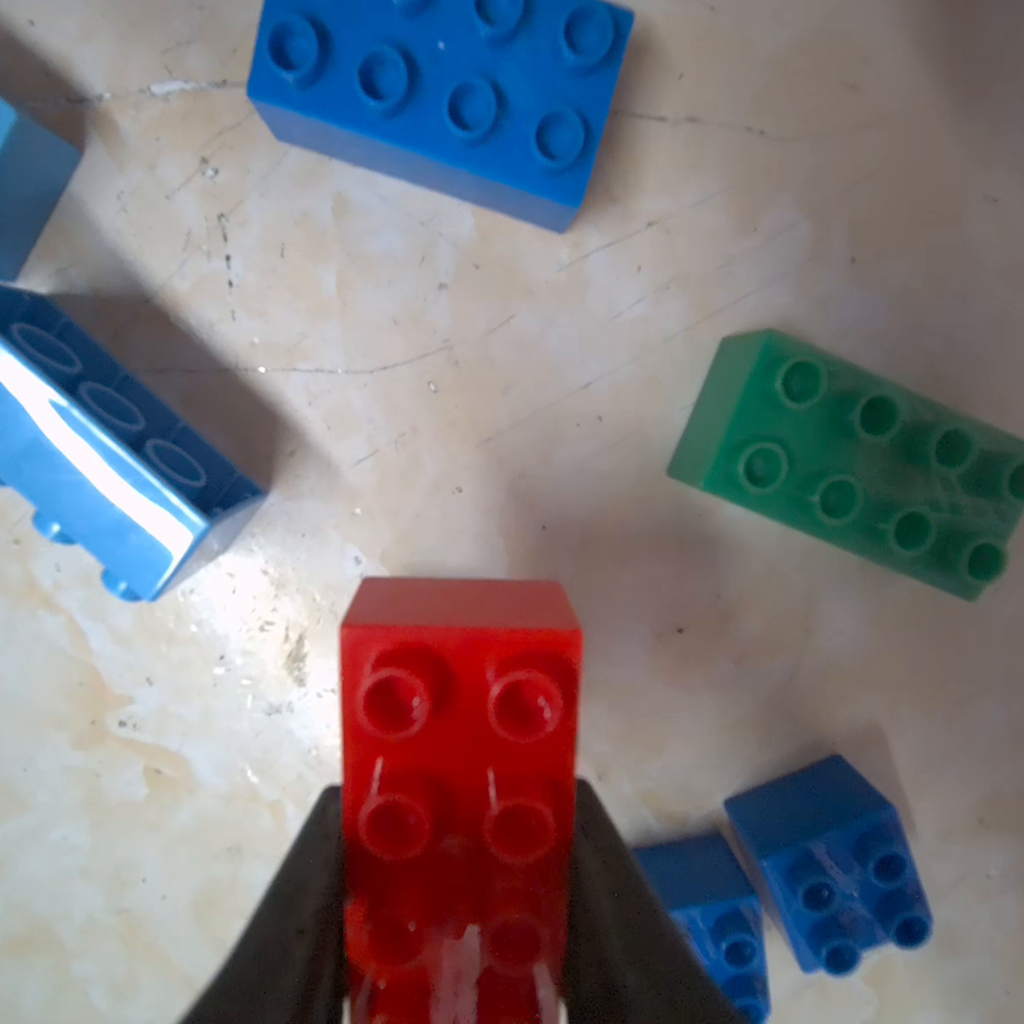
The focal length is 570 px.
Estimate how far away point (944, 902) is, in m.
0.151
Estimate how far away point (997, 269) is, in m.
0.126
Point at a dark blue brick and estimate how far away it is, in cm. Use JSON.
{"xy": [816, 826], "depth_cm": 13.1}
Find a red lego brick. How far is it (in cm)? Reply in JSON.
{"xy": [457, 652], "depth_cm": 7.6}
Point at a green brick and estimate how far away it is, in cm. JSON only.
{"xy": [822, 445], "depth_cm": 11.4}
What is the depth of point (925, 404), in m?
0.111
